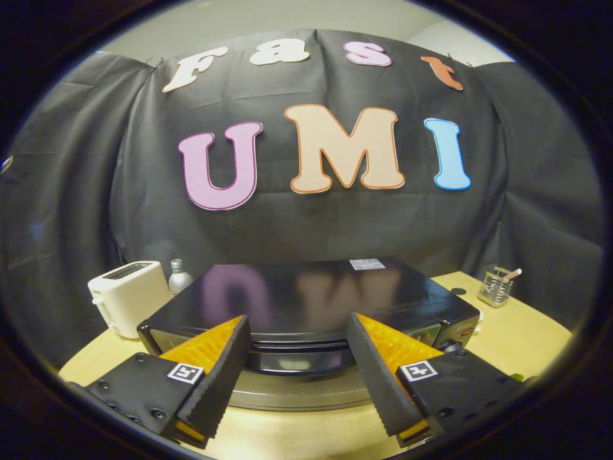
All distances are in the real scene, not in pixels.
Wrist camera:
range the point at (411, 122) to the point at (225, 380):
32.0 inches
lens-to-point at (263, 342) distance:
5.3 inches
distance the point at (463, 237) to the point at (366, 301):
27.3 inches
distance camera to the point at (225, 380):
2.8 inches
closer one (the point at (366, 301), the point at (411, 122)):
The point at (366, 301)
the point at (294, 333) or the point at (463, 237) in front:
The point at (294, 333)
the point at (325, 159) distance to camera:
22.4 inches
